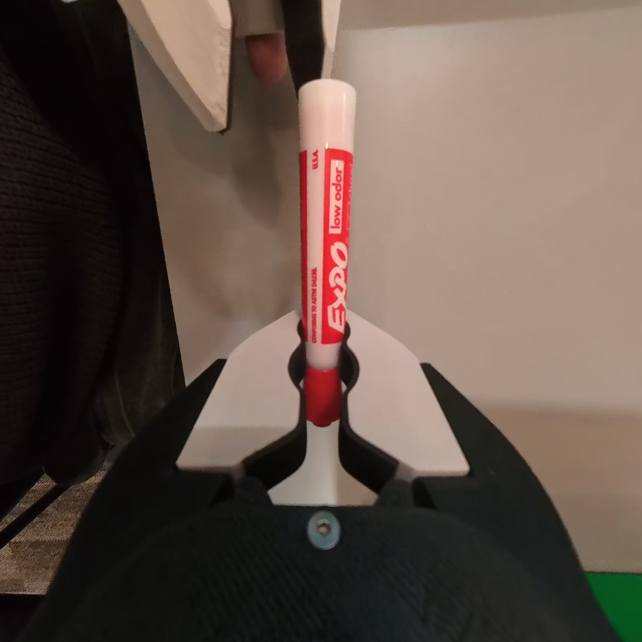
### i need the depth for the point at (x=379, y=388)
Tell me briefly.
8.5cm.

### Depth check: which is nearer the camera, the point at (x=533, y=362) or the point at (x=390, y=539)? Tell me briefly.
I'd say the point at (x=390, y=539).

### Camera distance of the point at (x=609, y=131)? Tell me briefly.
It's 15.9cm away.

### Can you see whether the point at (x=628, y=474) or the point at (x=28, y=584) is farther from the camera? Tell me briefly.
The point at (x=28, y=584) is more distant.

### Estimate the distance from the camera to the point at (x=245, y=289). Tell me briefly.
Around 18.0cm.

### How far off is the point at (x=28, y=584) from the point at (x=533, y=362)? Tell me briefly.
It's about 188.3cm.

